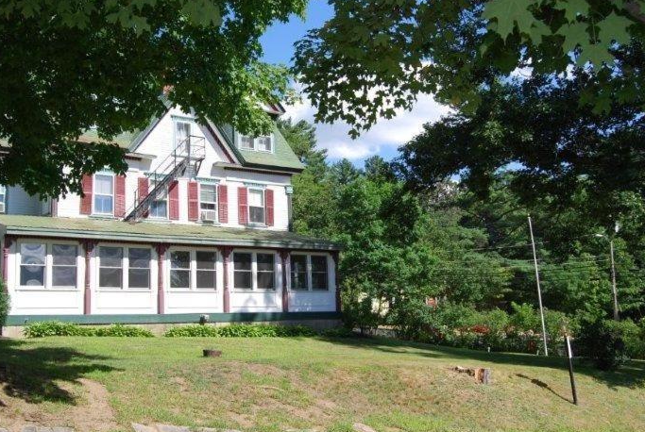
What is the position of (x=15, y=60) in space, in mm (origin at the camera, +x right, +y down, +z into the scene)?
(-4527, -2291, 10185)

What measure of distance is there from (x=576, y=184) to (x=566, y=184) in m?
0.32

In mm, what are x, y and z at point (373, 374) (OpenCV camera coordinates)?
(1260, 3932, 16959)

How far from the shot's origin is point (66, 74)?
35.0ft

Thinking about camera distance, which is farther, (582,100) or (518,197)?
(518,197)

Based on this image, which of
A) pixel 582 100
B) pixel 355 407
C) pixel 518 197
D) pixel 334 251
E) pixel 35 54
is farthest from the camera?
pixel 334 251

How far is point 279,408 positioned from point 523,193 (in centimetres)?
1387

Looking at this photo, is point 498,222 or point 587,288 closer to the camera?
point 587,288

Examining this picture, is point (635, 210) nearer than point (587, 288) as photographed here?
Yes

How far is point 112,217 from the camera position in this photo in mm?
28896

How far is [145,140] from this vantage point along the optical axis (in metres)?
30.1

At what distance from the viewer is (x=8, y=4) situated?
26.9 feet

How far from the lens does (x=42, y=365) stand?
545 inches

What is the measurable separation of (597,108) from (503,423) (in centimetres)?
1110

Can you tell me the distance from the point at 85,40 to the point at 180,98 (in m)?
2.13

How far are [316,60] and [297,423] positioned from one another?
7296mm

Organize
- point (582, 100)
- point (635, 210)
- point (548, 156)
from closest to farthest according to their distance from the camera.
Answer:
point (582, 100) → point (635, 210) → point (548, 156)

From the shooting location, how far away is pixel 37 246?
25.1m

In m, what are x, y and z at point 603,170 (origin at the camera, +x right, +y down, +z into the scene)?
(8.51, -1.39, 20.74)

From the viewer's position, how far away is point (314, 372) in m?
16.4

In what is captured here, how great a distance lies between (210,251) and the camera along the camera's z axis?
29.1m

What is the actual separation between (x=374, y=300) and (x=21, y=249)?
21406mm

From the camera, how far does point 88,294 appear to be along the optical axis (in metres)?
25.7
